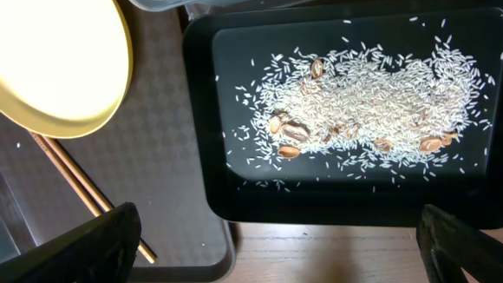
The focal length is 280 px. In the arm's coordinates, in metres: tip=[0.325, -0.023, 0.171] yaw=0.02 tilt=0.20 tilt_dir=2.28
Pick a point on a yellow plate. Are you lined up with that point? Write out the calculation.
Yellow plate: at (66, 55)
Spot straight below the gripper: (300, 112)
Error right in the image ≈ -0.238 m
Error up in the image ≈ 0.052 m
Image right, in the arm's axes = (cos(yaw), sin(yaw)) = (cos(0.02), sin(0.02)) = (1.000, 0.020)
Image up, in the arm's axes = (-sin(yaw), cos(yaw)) = (-0.020, 1.000)
Move = error right * image right + error up * image up = -0.238 * (1.000, 0.020) + 0.052 * (-0.020, 1.000) = (-0.239, 0.047) m
New position = tip + move = (0.325, -0.023) + (-0.239, 0.047) = (0.086, 0.024) m
Length of the move = sqrt((-0.239)^2 + 0.047^2) = 0.244 m
Lined up (within 0.02 m)? 0.244 >= 0.02, so no
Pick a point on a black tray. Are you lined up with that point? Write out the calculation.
Black tray: at (482, 195)
Spot straight below the gripper: (300, 112)
Error right in the image ≈ 0.171 m
Error up in the image ≈ -0.072 m
Image right, in the arm's axes = (cos(yaw), sin(yaw)) = (cos(0.02), sin(0.02)) = (1.000, 0.020)
Image up, in the arm's axes = (-sin(yaw), cos(yaw)) = (-0.020, 1.000)
Move = error right * image right + error up * image up = 0.171 * (1.000, 0.020) + (-0.072) * (-0.020, 1.000) = (0.172, -0.069) m
New position = tip + move = (0.325, -0.023) + (0.172, -0.069) = (0.497, -0.092) m
Length of the move = sqrt(0.172^2 + (-0.069)^2) = 0.185 m
Lined up (within 0.02 m)? 0.185 >= 0.02, so no
